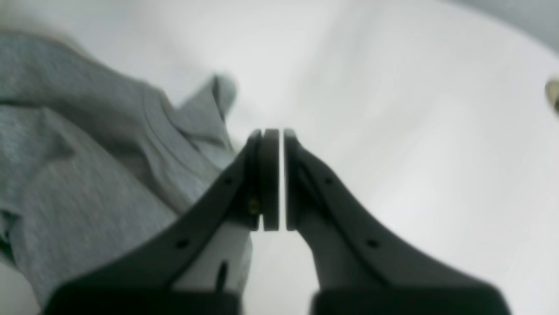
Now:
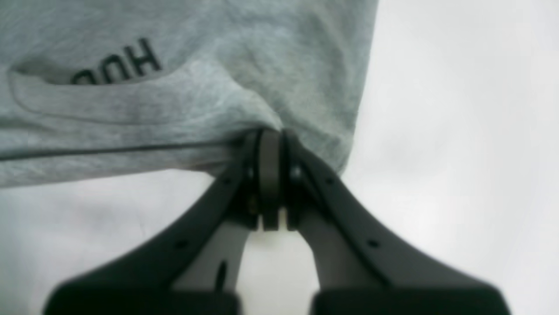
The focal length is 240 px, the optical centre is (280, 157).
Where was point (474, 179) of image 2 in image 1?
out of view
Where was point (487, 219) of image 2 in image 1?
out of view
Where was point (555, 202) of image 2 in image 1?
out of view
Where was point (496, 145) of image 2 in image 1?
out of view
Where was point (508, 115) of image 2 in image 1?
out of view
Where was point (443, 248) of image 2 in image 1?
out of view
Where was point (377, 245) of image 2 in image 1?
on the gripper
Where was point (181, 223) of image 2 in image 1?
on the gripper
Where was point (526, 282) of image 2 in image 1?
out of view
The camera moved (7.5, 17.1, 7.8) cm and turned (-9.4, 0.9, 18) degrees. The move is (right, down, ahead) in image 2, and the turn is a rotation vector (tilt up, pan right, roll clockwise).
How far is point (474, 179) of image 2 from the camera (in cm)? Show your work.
In image 1: out of view, so can't triangulate
Depth ≈ 19.3 cm
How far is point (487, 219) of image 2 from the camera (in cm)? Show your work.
In image 1: out of view, so can't triangulate
Depth ≈ 19.1 cm
